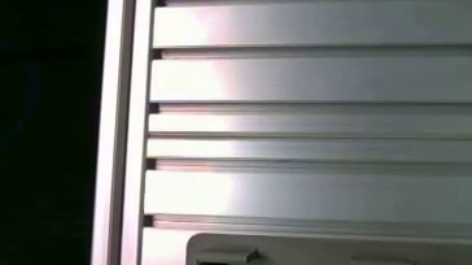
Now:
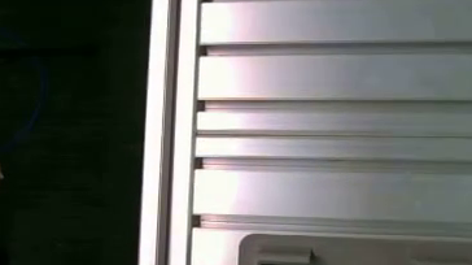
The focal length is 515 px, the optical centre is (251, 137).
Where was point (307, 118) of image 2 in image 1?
[256, 120]
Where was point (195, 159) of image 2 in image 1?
[146, 160]
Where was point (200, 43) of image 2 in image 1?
[153, 46]
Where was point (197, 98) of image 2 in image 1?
[150, 100]
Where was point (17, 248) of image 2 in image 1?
[5, 249]
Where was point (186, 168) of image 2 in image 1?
[137, 168]
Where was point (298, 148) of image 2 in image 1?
[251, 149]
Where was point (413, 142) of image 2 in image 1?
[359, 144]
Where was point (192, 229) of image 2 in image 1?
[143, 228]
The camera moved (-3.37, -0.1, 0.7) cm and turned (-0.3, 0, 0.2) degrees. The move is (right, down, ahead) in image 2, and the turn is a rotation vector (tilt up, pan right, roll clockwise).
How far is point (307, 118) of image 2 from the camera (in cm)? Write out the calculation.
In image 1: (256, 120)
Lens distortion: small
Corrected for the turn = (256, 120) rotated by (0.3, 0, -0.2) degrees = (256, 117)
Parallax in x = 256 − 307 = -51 px
Pixels from centre = 256 − 251 = 5 px
Depth = (focal length × move right − pixels from centre × move ahead) / parallax = (515 × (-3.37) − 5 × 0.7) / (-51) = (-1735.55 − 3.5) / (-51) = -1739.05 / (-51) = 34.1 cm
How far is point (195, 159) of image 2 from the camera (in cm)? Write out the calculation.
In image 1: (146, 160)
Lens distortion: small
Corrected for the turn = (146, 160) rotated by (0.3, 0, -0.2) degrees = (146, 158)
Parallax in x = 146 − 195 = -49 px
Pixels from centre = 146 − 251 = -105 px
Depth = (focal length × move right − pixels from centre × move ahead) / parallax = (515 × (-3.37) − (-105) × 0.7) / (-49) = (-1735.55 − (-73.5)) / (-49) = -1662.05 / (-49) = 33.9 cm
